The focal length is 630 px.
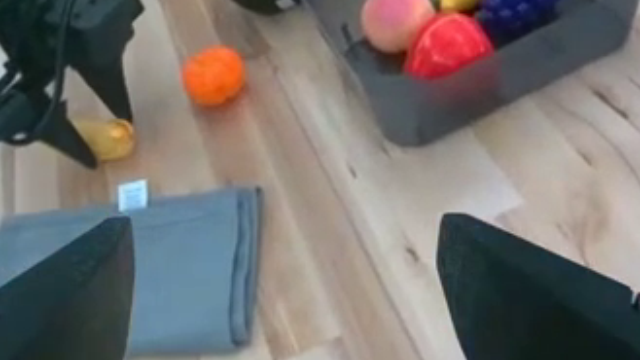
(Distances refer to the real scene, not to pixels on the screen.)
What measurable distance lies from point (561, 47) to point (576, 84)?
3.5 centimetres

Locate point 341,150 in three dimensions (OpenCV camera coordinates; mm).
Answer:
(14, -22, 460)

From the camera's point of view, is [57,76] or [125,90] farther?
[125,90]

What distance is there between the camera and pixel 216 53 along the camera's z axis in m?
0.50

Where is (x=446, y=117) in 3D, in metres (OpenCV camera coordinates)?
(0.080, -0.041, 0.424)

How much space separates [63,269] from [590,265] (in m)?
0.34

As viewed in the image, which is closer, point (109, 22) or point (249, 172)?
point (109, 22)

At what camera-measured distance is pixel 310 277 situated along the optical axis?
0.41m

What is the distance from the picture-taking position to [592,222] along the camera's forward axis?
381 millimetres

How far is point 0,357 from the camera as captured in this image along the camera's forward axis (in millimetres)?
58

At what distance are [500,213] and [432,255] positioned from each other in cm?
4.8

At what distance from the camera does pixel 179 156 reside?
0.50 m

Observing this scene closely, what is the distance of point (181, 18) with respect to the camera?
608mm

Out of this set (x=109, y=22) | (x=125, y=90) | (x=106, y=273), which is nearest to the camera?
(x=106, y=273)

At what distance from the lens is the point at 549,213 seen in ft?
1.28

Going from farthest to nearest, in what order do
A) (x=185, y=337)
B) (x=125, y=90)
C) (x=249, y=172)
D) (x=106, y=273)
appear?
(x=125, y=90) > (x=249, y=172) > (x=185, y=337) > (x=106, y=273)

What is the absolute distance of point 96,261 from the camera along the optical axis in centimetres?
8.3

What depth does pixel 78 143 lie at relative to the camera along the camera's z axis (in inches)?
18.85

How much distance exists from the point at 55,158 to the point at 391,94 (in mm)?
319

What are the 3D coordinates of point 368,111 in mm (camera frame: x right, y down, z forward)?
(34, -51, 473)

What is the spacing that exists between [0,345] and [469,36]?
391 mm

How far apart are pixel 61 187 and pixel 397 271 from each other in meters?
0.30

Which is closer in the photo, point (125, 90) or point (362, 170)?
point (362, 170)
